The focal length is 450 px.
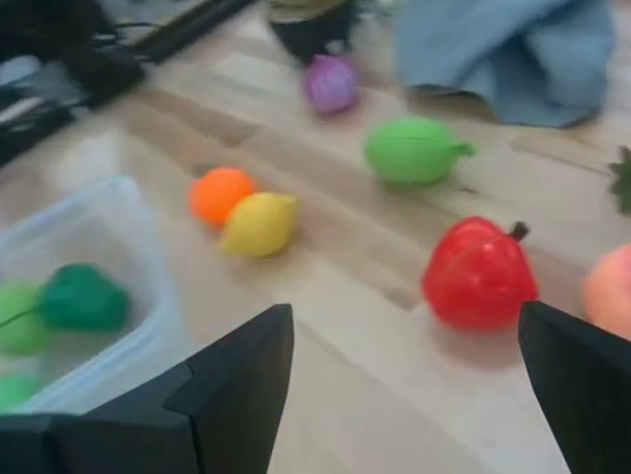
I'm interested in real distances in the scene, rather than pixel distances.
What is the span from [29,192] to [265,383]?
54.5 centimetres

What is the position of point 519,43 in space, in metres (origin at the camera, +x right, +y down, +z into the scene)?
(0.166, -0.158, 0.350)

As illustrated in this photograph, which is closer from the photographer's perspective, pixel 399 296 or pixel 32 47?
pixel 399 296

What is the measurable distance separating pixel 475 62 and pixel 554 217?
14.8 cm

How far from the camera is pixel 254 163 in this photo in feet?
1.39

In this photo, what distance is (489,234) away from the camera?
8.74 inches

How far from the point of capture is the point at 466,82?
13.84 inches

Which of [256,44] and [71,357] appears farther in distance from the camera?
[256,44]

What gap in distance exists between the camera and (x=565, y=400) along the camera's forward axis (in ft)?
0.27

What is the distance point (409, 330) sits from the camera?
258mm

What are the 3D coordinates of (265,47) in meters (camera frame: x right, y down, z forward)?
(-0.063, -0.244, 0.592)

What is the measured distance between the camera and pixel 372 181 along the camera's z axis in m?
0.35

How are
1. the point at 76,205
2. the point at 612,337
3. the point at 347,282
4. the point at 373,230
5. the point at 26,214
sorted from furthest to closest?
the point at 26,214 → the point at 76,205 → the point at 373,230 → the point at 347,282 → the point at 612,337

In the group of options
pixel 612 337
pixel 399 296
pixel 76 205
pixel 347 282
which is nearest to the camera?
pixel 612 337

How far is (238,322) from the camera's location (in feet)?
1.01

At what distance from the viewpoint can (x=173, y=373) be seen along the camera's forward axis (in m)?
0.07

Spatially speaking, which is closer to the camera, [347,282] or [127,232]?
[347,282]

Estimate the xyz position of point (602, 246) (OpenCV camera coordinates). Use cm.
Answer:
(17.1, 0.6, 24.9)

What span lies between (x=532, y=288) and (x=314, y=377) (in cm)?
13.1

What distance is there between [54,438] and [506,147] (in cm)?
34.6

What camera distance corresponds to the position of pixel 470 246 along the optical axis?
0.730 ft

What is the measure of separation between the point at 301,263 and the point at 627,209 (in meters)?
0.22

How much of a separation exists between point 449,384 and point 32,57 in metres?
0.67
